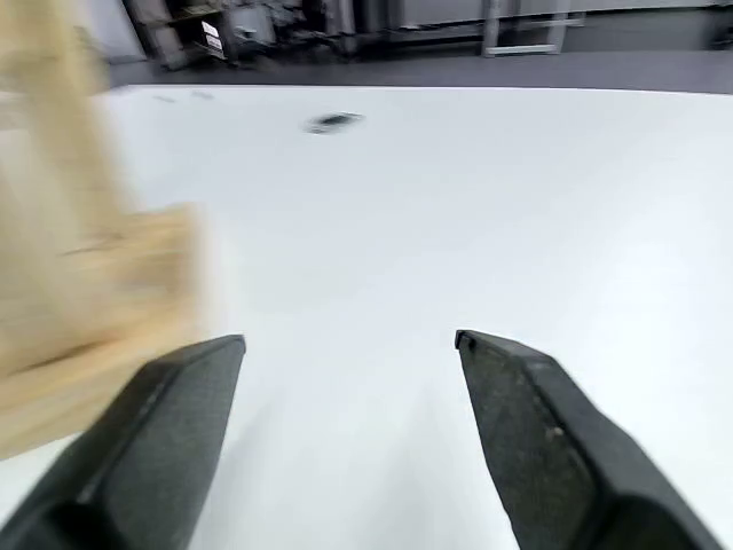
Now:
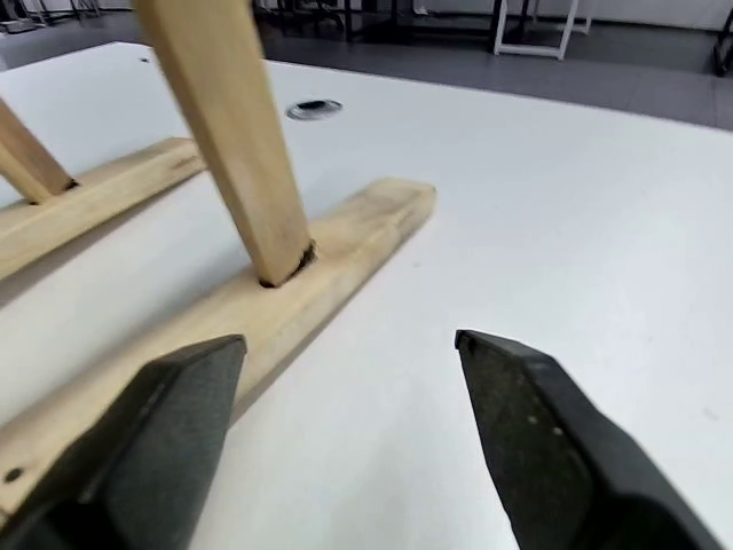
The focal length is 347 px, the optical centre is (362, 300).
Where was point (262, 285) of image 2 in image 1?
moved
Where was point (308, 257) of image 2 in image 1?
moved
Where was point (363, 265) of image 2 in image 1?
moved
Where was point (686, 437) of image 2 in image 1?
out of view
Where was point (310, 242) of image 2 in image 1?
moved
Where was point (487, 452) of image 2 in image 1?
on the gripper
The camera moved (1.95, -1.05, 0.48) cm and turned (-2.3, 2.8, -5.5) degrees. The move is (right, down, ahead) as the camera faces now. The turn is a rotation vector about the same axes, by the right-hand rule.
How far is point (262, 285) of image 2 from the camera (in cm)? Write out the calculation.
Same point in image 1: it moved, so can't triangulate
Depth ≈ 15.5 cm
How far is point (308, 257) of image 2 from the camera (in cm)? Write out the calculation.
Same point in image 1: it moved, so can't triangulate
Depth ≈ 16.5 cm
